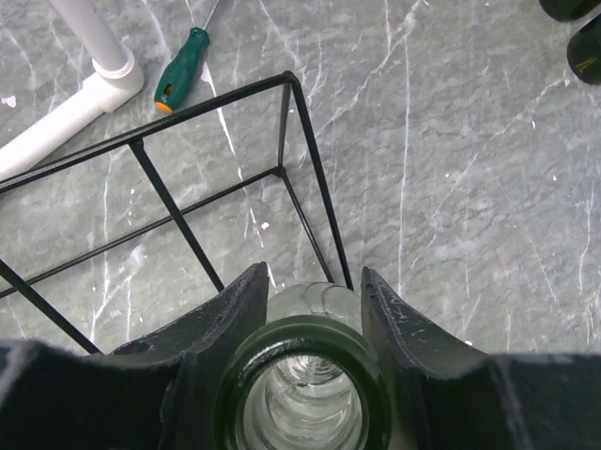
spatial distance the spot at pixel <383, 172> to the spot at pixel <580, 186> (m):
0.241
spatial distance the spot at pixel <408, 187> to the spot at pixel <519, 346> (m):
0.210
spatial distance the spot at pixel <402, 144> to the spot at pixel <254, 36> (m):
0.192
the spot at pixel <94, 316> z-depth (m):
0.380
